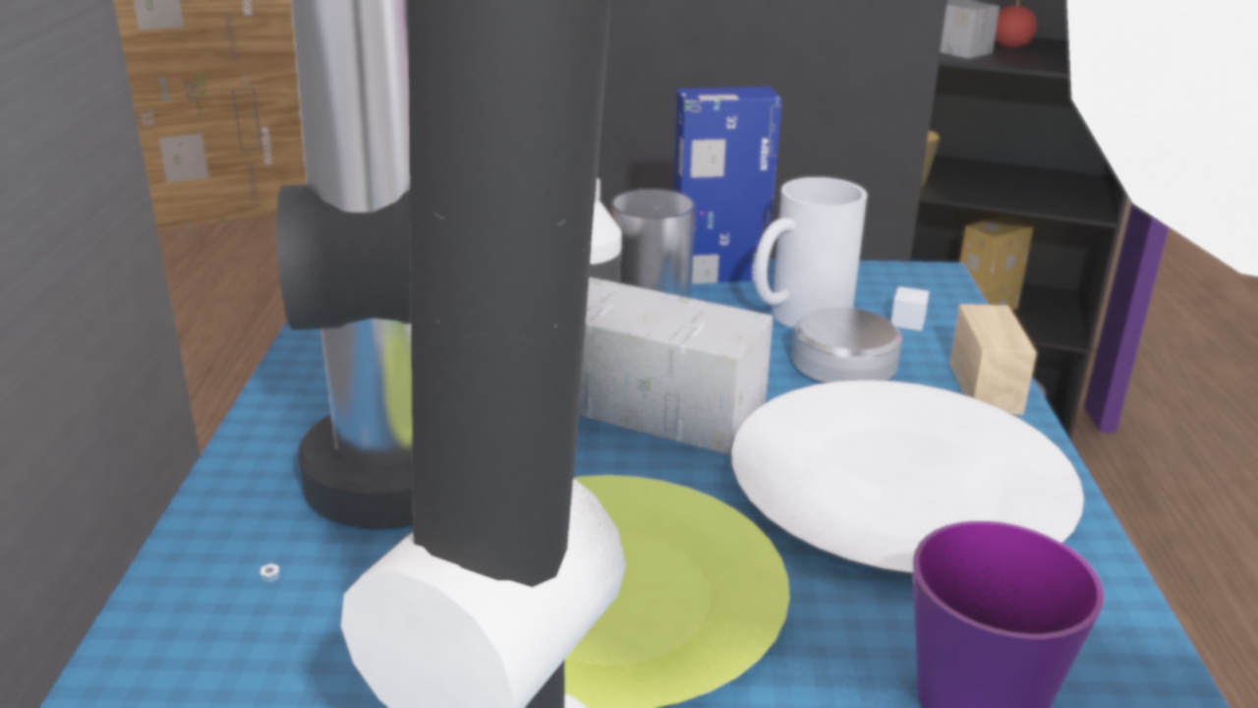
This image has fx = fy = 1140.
Prompt: Find the distance between the mug at x=813, y=248 and the block at x=909, y=308. Roughly is fine.
Response: About 11 cm

Prompt: Of the can at x=845, y=346 and the spot at x=776, y=543, which one is farther from the camera?
Response: The can at x=845, y=346

Prompt: How far does the camera sit from the block at x=909, y=308? Roughly is fine.
Response: About 99 cm

